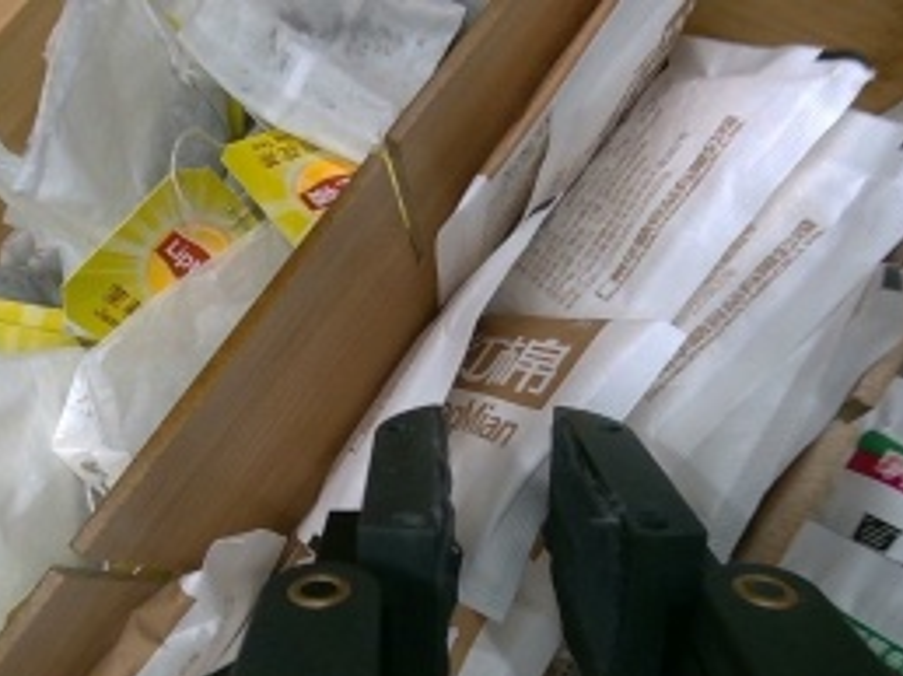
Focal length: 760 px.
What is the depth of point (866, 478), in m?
0.12
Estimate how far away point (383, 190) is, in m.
0.11
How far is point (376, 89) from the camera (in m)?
0.14
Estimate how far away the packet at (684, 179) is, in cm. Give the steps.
True size ≈ 5.4 cm
Opposite edges: (584, 317), (781, 49)
Size in the image = √((781 − 584)² + (317 − 49)²) = 333 px
Distance from the camera = focal length × true size ÷ size in the image = 760 × 5.4 ÷ 333 = 12.3 cm
